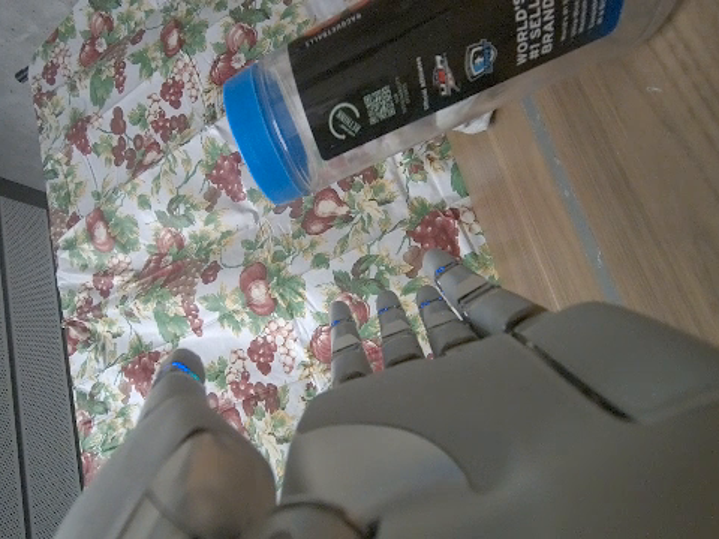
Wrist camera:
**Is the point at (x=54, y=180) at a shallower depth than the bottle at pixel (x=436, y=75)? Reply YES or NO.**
NO

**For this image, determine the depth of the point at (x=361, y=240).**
56.3 cm

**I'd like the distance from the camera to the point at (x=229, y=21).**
68.6 cm

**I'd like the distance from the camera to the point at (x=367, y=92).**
14.7 cm

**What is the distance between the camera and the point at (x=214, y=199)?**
65.1 cm

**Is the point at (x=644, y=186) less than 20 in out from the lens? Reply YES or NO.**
YES

